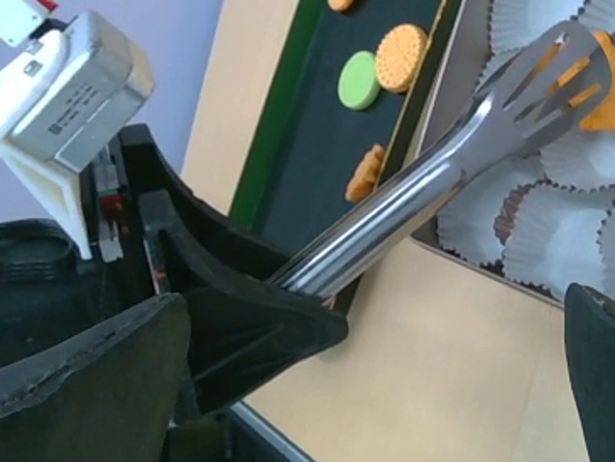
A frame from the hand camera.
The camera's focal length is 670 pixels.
Query: What's the distance to the spot at pixel 117,129 from the camera position (cm)?
Result: That's 21.8 centimeters.
Query: Which is the more distant of the spot at pixel 0,166 and the spot at pixel 340,43?
Result: The spot at pixel 0,166 is the more distant one.
Query: Which is closest to the camera between the spot at pixel 149,254 and the spot at pixel 320,315?
Result: The spot at pixel 149,254 is nearer the lens.
Query: Depth of the spot at pixel 391,70 from the viewer (cm)?
Result: Approximately 46.6 centimeters.
Query: distance from camera to the spot at pixel 392,285 (cm)?
Result: Its depth is about 45.4 centimeters.
Query: What is the distance between the spot at pixel 340,43 and the spot at pixel 149,254, measured point to point (cm)?
Result: Straight line: 35.1 centimeters.
